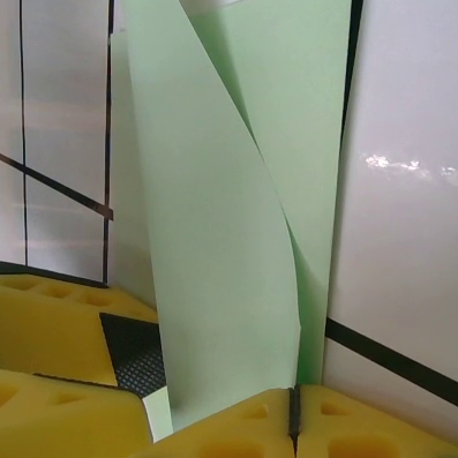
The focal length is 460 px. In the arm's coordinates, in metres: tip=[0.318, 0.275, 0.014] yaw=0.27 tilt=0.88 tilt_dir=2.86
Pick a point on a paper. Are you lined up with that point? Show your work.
Paper: at (217, 253)
Spot straight below the gripper: (310, 407)
Offset right in the picture ≈ -0.021 m
Offset up in the picture ≈ 0.033 m
Picture right, in the arm's axes = (cos(yaw), sin(yaw)) = (cos(0.27), sin(0.27)) = (0.964, 0.267)
Picture up, in the arm's axes = (-sin(yaw), cos(yaw)) = (-0.267, 0.964)
Move = offset right × picture right + offset up × picture up = -0.021 × (0.964, 0.267) + 0.033 × (-0.267, 0.964) = (-0.029, 0.026) m
Goal = tip + move = (0.318, 0.275) + (-0.029, 0.026) = (0.289, 0.301) m
Distance to move = √((-0.029)² + 0.026²) = 0.039 m
Lined up (within 0.02 m)? 0.039 ≥ 0.02, so no
